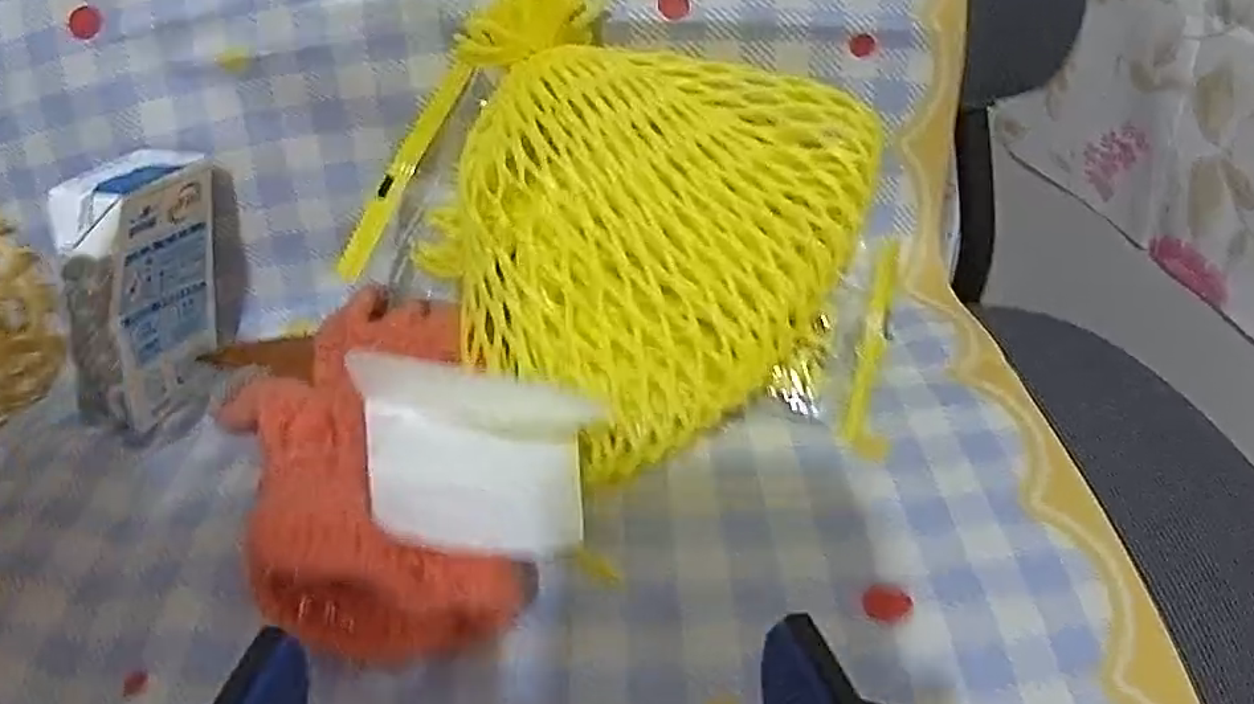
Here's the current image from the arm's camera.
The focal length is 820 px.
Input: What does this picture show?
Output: It shows a gripper's view of a checked cloth holding a yellow net bag, an orange knitted item, a folded white item and a small carton.
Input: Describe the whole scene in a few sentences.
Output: A bright yellow net bag lies on a blue and white checked cloth with red dots and a yellow scalloped border. Beside it are a crumpled orange knitted item, a folded white piece of paper or cloth, and a small carton. Two dark blue gripper tips show at the bottom, and part of a grey and black chair-like object is on the right.
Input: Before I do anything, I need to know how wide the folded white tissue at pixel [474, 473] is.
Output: 0.059 metres
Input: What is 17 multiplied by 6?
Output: 102
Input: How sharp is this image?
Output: Somewhat blurry, especially toward the bottom
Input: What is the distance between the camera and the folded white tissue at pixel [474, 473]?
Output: 0.209 metres
